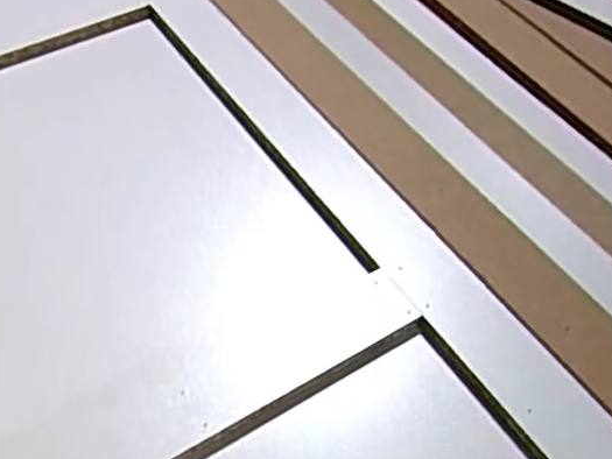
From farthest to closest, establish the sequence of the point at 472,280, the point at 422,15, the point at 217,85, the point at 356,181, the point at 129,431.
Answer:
1. the point at 422,15
2. the point at 217,85
3. the point at 356,181
4. the point at 472,280
5. the point at 129,431

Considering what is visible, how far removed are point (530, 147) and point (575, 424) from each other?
237mm

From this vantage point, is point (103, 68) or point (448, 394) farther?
point (103, 68)

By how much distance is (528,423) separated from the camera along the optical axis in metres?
0.431

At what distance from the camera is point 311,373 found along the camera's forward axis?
0.443 m

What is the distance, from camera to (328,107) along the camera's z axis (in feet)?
1.992

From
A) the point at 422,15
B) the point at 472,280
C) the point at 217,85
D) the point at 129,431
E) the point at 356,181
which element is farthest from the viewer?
the point at 422,15

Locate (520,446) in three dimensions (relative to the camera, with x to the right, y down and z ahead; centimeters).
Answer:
(12.6, 12.8, 42.8)

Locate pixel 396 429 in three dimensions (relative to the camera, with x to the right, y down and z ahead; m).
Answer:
(0.056, 0.122, 0.445)

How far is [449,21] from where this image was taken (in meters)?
0.698

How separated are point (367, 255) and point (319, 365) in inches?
3.62

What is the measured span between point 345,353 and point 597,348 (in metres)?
0.157

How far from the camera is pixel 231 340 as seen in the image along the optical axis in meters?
0.464

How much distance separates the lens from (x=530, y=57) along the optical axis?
666mm

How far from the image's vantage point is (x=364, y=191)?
1.803 feet

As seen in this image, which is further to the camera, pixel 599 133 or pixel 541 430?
pixel 599 133

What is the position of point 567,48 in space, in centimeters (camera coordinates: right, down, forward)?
(23.3, -16.1, 67.0)

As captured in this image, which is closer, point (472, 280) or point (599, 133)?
point (472, 280)

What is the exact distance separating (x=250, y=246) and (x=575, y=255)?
225 mm

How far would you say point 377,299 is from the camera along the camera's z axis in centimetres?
47.8

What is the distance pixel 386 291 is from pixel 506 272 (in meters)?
0.085

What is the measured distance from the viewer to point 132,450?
408 mm

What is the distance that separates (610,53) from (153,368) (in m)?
0.485
